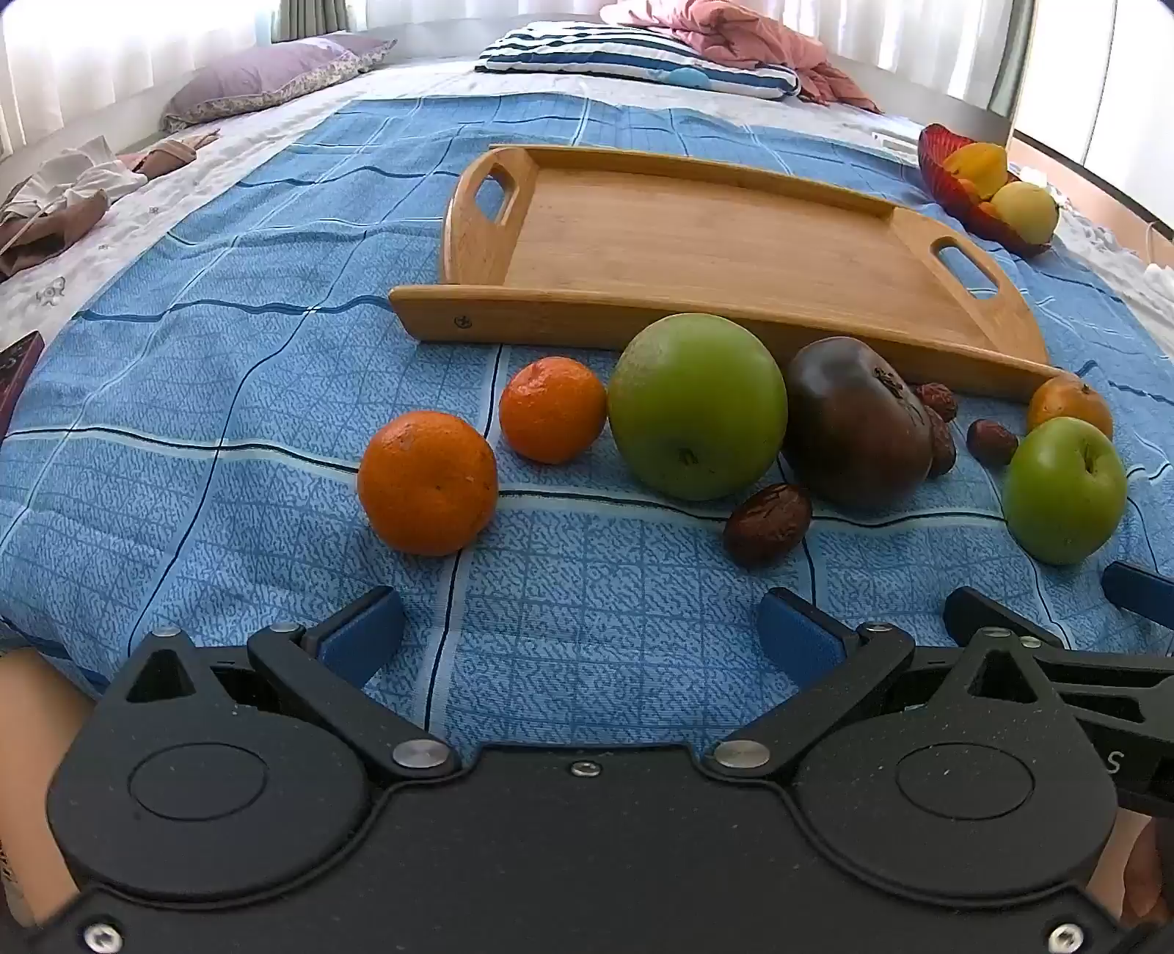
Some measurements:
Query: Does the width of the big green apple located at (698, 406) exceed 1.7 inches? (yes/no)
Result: Yes.
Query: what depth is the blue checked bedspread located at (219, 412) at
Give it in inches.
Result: 7.5 inches, roughly.
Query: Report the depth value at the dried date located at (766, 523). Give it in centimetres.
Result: 15.8 centimetres.
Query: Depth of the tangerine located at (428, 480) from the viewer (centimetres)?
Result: Around 14.5 centimetres.
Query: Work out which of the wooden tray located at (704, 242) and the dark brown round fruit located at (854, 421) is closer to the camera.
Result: Looks like the dark brown round fruit.
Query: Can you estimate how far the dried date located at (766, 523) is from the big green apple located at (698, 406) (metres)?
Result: Approximately 0.041 metres.
